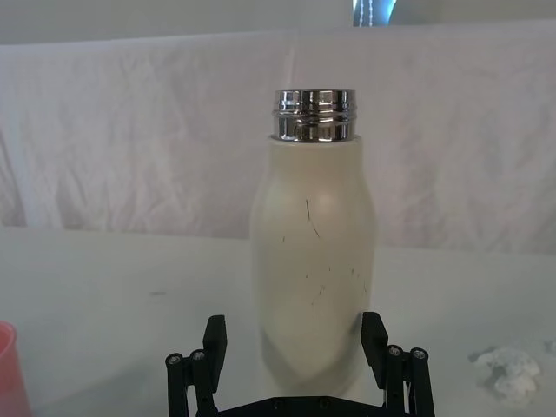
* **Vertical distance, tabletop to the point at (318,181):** 19 centimetres.
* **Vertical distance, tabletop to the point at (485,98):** 21 centimetres.
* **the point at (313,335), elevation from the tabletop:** 11 centimetres.
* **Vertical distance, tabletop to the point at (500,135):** 16 centimetres.
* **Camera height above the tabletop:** 23 centimetres.
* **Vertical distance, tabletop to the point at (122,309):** 0 centimetres.
